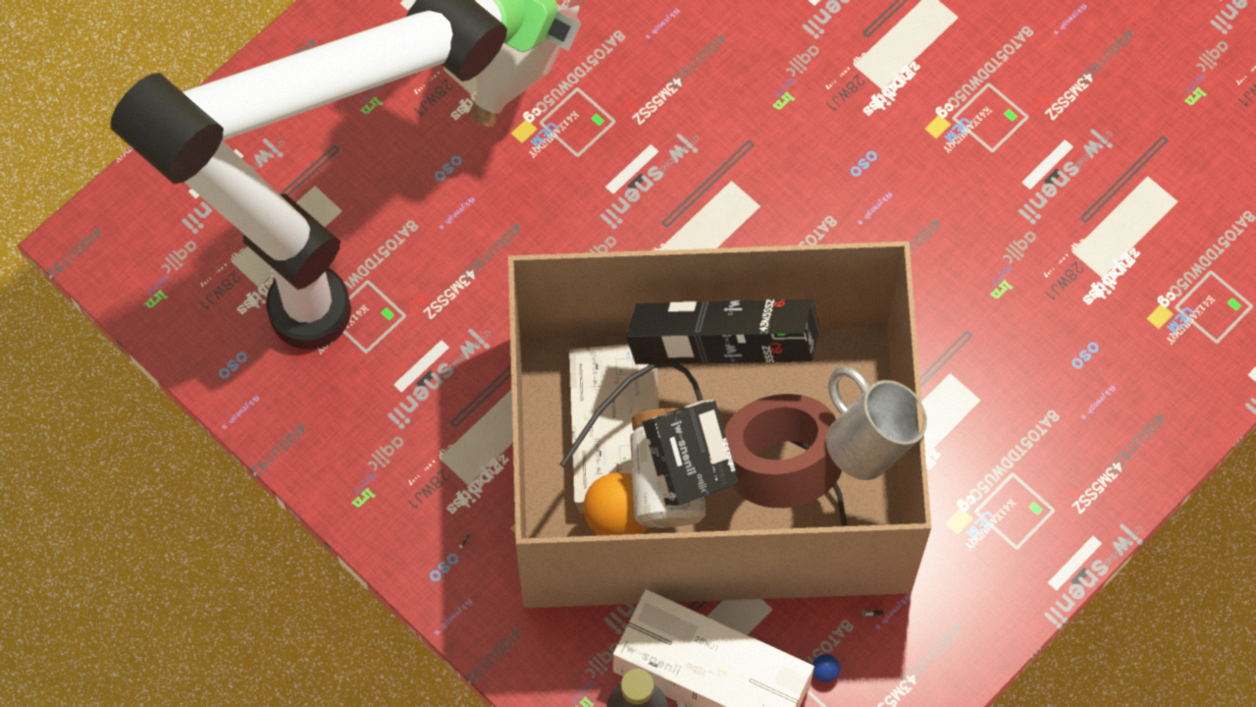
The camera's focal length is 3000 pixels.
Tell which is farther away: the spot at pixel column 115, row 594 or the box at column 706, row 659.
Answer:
the spot at pixel column 115, row 594
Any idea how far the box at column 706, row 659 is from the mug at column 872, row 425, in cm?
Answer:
~30 cm
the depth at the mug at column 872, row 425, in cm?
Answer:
~289 cm
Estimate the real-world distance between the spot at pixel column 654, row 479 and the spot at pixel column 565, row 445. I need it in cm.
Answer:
~20 cm
